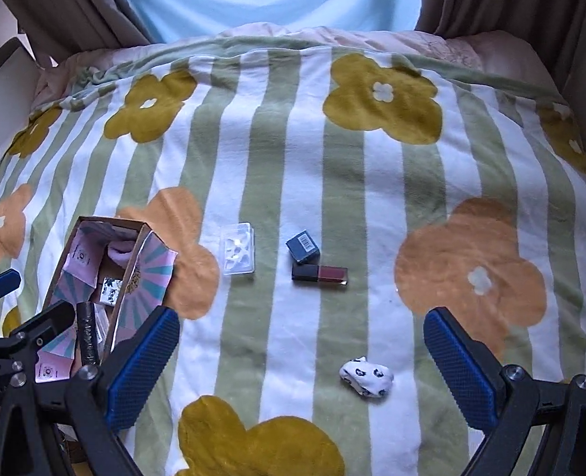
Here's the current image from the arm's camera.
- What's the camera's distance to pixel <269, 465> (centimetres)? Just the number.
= 28.9
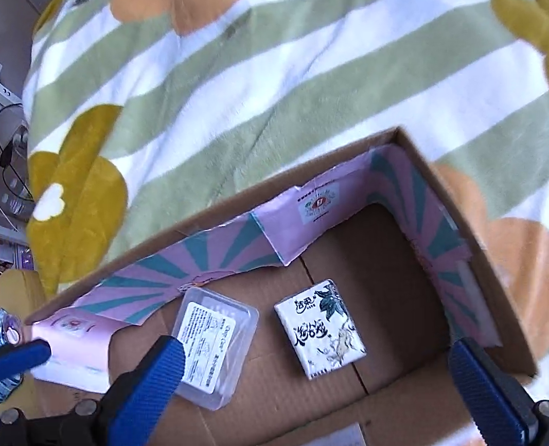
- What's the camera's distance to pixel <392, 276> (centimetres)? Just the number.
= 23.0
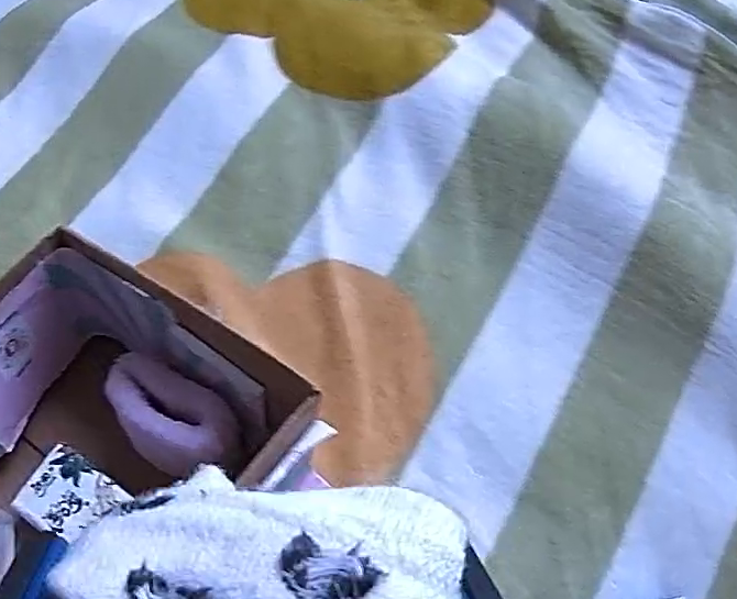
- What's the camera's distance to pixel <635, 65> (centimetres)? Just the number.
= 53.5
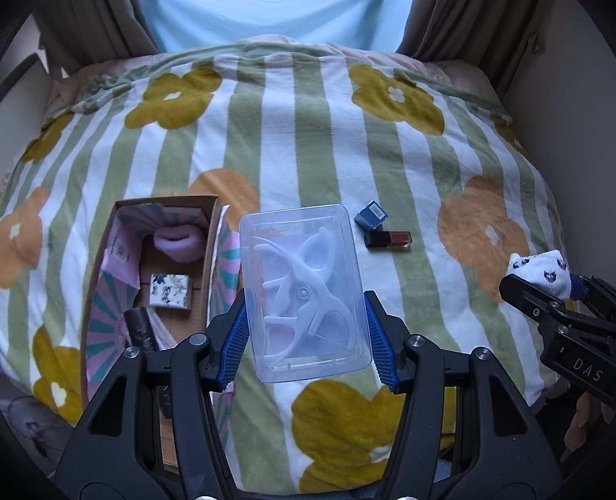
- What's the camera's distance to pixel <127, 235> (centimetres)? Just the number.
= 27.9
